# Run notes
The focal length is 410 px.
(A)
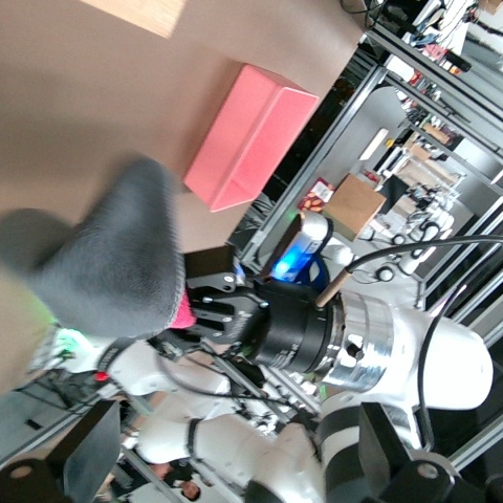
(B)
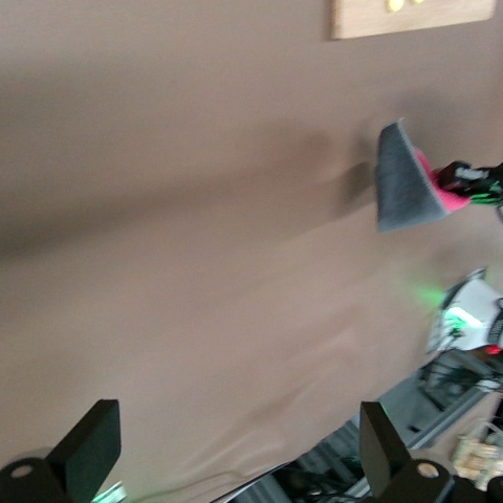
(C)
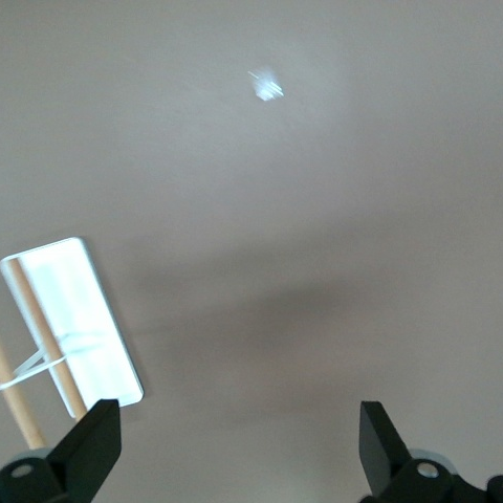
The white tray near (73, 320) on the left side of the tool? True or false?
True

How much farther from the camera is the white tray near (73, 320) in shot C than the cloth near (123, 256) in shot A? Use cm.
18.5 cm

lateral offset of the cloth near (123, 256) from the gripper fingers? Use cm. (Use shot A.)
Left 11.5 cm

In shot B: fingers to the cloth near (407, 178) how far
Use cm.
Approximately 44.9 cm

